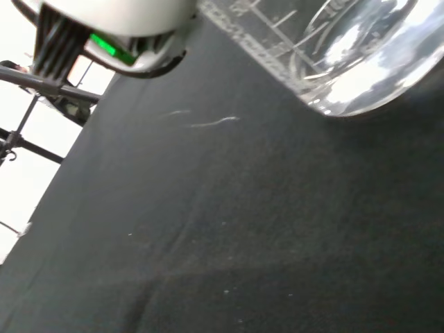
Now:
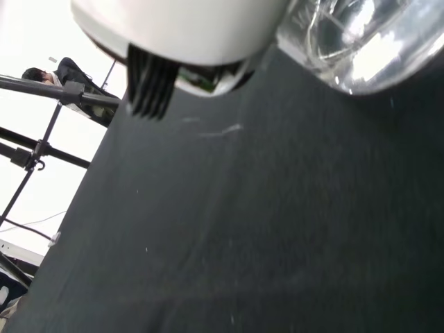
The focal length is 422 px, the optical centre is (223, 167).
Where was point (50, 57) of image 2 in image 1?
[25, 52]
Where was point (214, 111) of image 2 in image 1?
[207, 102]
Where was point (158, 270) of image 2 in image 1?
[144, 252]
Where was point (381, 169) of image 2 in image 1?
[381, 149]
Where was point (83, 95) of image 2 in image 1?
[62, 87]
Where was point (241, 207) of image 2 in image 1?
[235, 189]
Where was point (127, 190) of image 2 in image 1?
[109, 179]
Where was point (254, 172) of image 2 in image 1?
[249, 157]
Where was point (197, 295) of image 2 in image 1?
[187, 272]
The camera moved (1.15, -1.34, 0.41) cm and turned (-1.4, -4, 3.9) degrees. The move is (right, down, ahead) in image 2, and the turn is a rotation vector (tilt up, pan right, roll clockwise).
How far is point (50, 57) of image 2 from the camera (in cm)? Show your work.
Match in image 1: (25, 52)
Lens distortion: small
Corrected for the turn = (25, 52) rotated by (1.4, 4, -3.9) degrees = (51, 57)
Parallax in x = 51 - 50 = 1 px, too small to triangulate
Estimated depth: about 496.1 cm
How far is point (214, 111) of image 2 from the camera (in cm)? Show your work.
Match in image 1: (207, 102)
Lens distortion: small
Corrected for the turn = (207, 102) rotated by (1.4, 4, -3.9) degrees = (232, 92)
Parallax in y = 92 - 111 = -19 px
Pixels from centre = 92 - 167 = -75 px
Depth = (focal length * move down - pixels from centre * move ahead) / parallax = (422 * (-1.34) - (-75) * 0.41) / (-19) = (-565.48 - (-30.75)) / (-19) = -534.73 / (-19) = 28.1 cm
